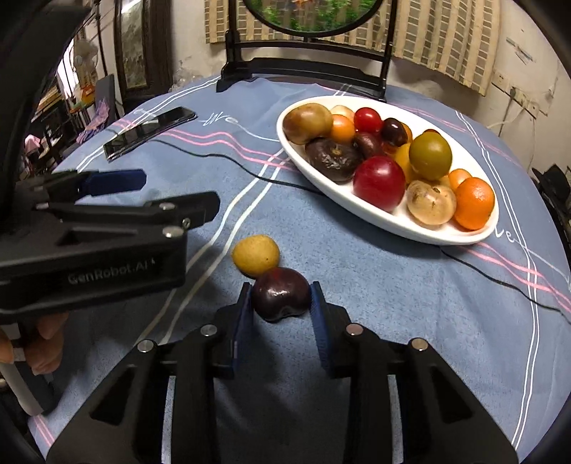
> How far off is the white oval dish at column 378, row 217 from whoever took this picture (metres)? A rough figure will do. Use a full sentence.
The depth of the white oval dish at column 378, row 217 is 0.12 metres.
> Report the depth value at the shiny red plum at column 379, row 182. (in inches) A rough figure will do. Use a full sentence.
In this image, the depth of the shiny red plum at column 379, row 182 is roughly 5 inches.
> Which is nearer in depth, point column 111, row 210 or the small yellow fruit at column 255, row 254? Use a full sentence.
The nearer to the camera, of point column 111, row 210 and the small yellow fruit at column 255, row 254, is point column 111, row 210.
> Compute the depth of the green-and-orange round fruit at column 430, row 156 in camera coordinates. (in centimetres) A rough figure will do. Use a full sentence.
The distance between the lens and the green-and-orange round fruit at column 430, row 156 is 13 centimetres.
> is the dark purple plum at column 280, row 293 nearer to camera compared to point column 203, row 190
yes
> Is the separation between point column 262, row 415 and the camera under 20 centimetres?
yes
